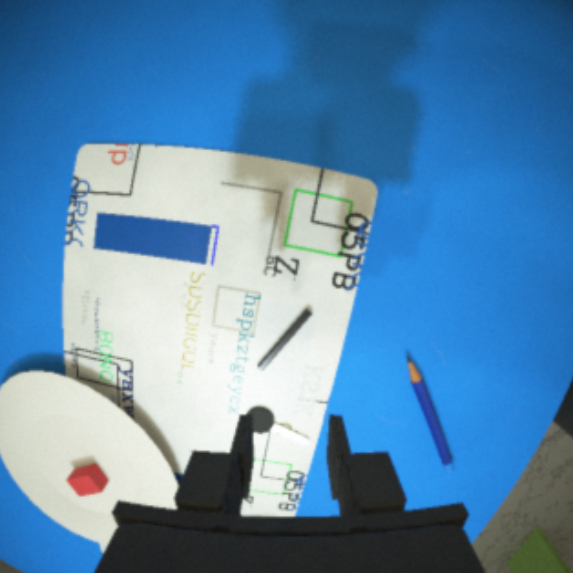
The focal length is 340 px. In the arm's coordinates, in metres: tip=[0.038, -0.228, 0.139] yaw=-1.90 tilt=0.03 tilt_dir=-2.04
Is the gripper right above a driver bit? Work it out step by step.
Driver bit: pixel (285, 340)
Spot straight below the gripper: (286, 344)
Error right in the picture ≈ -0.001 m
Error up in the picture ≈ 0.006 m
Picture right, in the arm's axes = (cos(yaw), sin(yaw)) = (cos(-1.90), sin(-1.90)) = (-0.323, -0.946)
Picture up, in the arm's axes = (-sin(yaw), cos(yaw)) = (0.946, -0.323)
Move = error right × picture right + error up × picture up = -0.001 × (-0.323, -0.946) + 0.006 × (0.946, -0.323) = (0.006, -0.001) m
Target = tip + move = (0.038, -0.228) + (0.006, -0.001) = (0.044, -0.229) m
Length of the move = √(0.006² + (-0.001)²) = 0.006 m
Lined up (within 0.02 m)? 0.006 < 0.02, so yes
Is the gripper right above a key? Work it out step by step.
Key: pixel (269, 424)
Spot straight below the gripper: (286, 344)
Error right in the picture ≈ -0.014 m
Error up in the picture ≈ -0.062 m
Picture right, in the arm's axes = (cos(yaw), sin(yaw)) = (cos(-1.90), sin(-1.90)) = (-0.323, -0.946)
Picture up, in the arm's axes = (-sin(yaw), cos(yaw)) = (0.946, -0.323)
Move = error right × picture right + error up × picture up = -0.014 × (-0.323, -0.946) + (-0.062) × (0.946, -0.323) = (-0.054, 0.033) m
Target = tip + move = (0.038, -0.228) + (-0.054, 0.033) = (-0.016, -0.195) m
Length of the move = √((-0.054)² + 0.033²) = 0.063 m
Lined up (within 0.02 m)? 0.063 ≥ 0.02, so no
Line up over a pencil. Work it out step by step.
Pencil: pixel (429, 416)
Spot straight below the gripper: (286, 344)
Error right in the picture ≈ 0.112 m
Error up in the picture ≈ -0.060 m
Picture right, in the arm's axes = (cos(yaw), sin(yaw)) = (cos(-1.90), sin(-1.90)) = (-0.323, -0.946)
Picture up, in the arm's axes = (-sin(yaw), cos(yaw)) = (0.946, -0.323)
Move = error right × picture right + error up × picture up = 0.112 × (-0.323, -0.946) + (-0.060) × (0.946, -0.323) = (-0.093, -0.087) m
Target = tip + move = (0.038, -0.228) + (-0.093, -0.087) = (-0.055, -0.315) m
Length of the move = √((-0.093)² + (-0.087)²) = 0.127 m
Already lined up (within 0.02 m)? 0.127 ≥ 0.02, so no
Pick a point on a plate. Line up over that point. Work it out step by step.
Plate: pixel (70, 438)
Spot straight below the gripper: (286, 344)
Error right in the picture ≈ -0.199 m
Error up in the picture ≈ -0.090 m
Picture right, in the arm's axes = (cos(yaw), sin(yaw)) = (cos(-1.90), sin(-1.90)) = (-0.323, -0.946)
Picture up, in the arm's axes = (-sin(yaw), cos(yaw)) = (0.946, -0.323)
Move = error right × picture right + error up × picture up = -0.199 × (-0.323, -0.946) + (-0.090) × (0.946, -0.323) = (-0.021, 0.217) m
Target = tip + move = (0.038, -0.228) + (-0.021, 0.217) = (0.017, -0.011) m
Length of the move = √((-0.021)² + 0.217²) = 0.218 m
Already lined up (within 0.02 m)? 0.218 ≥ 0.02, so no
